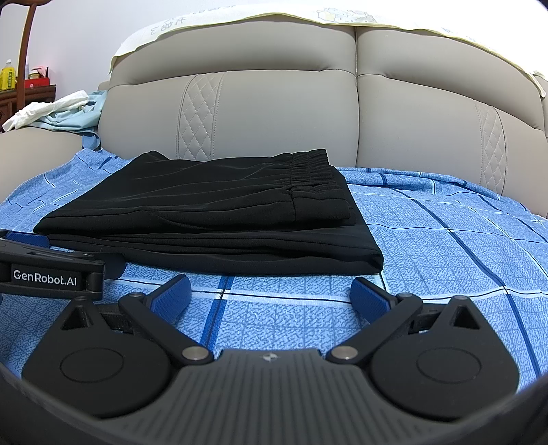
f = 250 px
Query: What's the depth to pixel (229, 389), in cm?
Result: Around 4 centimetres.
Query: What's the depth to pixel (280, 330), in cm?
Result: Around 13 centimetres.
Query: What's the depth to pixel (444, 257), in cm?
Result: Around 18 centimetres.
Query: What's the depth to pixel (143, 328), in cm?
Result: Around 6 centimetres.
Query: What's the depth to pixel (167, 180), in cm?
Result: Around 29 centimetres.
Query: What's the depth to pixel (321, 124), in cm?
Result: Around 47 centimetres.
